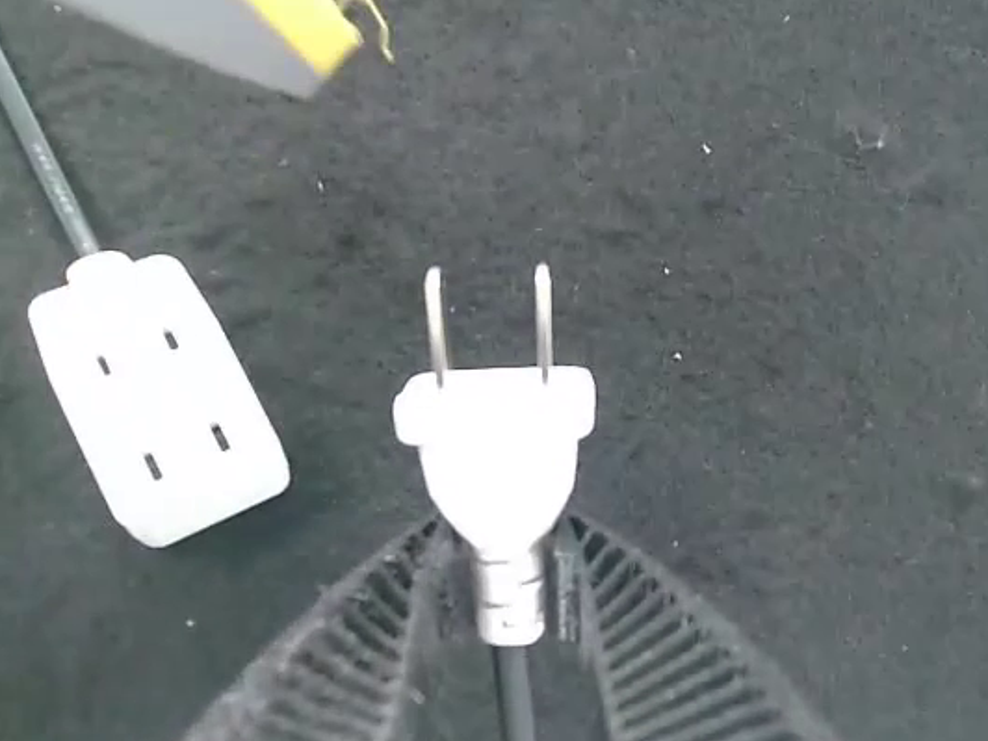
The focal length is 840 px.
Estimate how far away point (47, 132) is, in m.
0.19
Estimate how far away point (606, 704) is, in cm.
9.2
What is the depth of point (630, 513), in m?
0.19
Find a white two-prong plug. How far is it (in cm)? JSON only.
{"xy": [493, 428], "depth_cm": 10.9}
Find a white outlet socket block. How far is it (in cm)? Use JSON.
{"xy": [156, 418], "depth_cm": 15.2}
